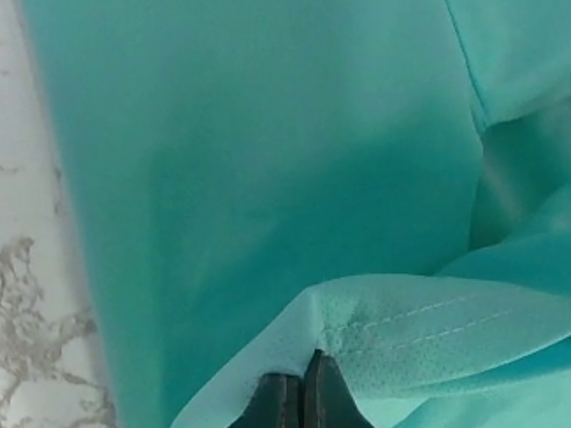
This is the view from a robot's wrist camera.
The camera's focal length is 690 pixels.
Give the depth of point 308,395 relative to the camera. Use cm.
Approximately 11.4 centimeters.
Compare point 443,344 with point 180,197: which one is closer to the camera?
The nearer one is point 443,344.
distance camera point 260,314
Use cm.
22.0 centimeters, roughly.
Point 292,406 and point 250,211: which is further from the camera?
Point 250,211.
